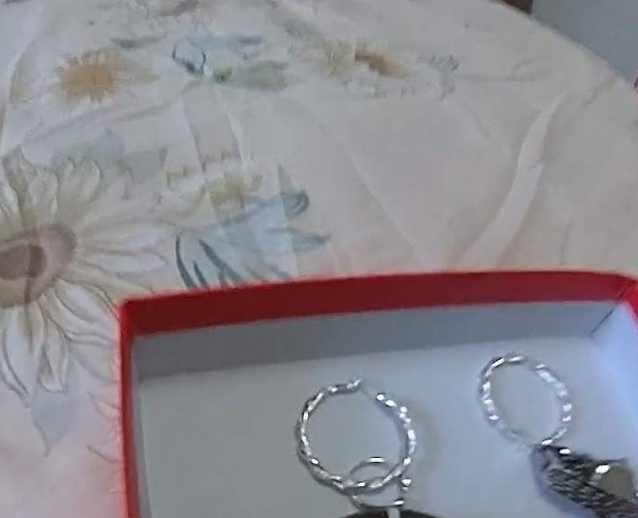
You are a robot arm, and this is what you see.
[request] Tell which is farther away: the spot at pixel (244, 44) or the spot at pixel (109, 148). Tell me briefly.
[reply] The spot at pixel (244, 44) is the farther one.
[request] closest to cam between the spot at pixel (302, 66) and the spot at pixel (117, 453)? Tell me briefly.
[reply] Looks like the spot at pixel (117, 453).
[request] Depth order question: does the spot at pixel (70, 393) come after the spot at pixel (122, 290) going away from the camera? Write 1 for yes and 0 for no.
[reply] 0
